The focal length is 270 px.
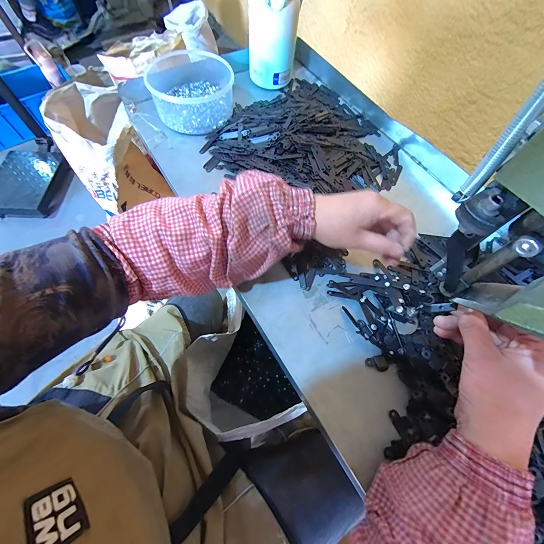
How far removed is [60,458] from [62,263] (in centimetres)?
15.6

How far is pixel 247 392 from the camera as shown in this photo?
706mm

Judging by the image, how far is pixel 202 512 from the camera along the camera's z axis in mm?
356

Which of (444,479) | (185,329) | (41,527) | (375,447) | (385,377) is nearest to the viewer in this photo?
(41,527)

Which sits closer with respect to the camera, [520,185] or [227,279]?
[520,185]

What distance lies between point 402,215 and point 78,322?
33.2 centimetres

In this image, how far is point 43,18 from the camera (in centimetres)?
183.2

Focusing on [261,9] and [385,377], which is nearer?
[385,377]

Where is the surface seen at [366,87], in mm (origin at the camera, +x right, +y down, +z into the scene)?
(463, -907, 1305)

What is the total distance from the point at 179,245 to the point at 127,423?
28.7 centimetres

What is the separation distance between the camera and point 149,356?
513 mm

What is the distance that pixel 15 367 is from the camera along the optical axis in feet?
0.655

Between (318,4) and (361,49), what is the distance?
410 millimetres

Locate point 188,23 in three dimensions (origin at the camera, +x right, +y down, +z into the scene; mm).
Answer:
(-516, -1541, 1645)

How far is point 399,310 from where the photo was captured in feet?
1.035

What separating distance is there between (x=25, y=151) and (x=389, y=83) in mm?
1922

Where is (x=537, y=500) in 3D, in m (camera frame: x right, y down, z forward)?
(0.248, 0.214, 0.248)

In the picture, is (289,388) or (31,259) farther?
(289,388)

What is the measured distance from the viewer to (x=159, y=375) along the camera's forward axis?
49.2cm

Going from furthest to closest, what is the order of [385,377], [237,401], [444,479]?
[237,401] > [385,377] > [444,479]

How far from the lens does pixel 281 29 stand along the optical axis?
1.529 ft

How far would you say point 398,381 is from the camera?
1.024 ft

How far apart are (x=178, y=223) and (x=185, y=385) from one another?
330 mm
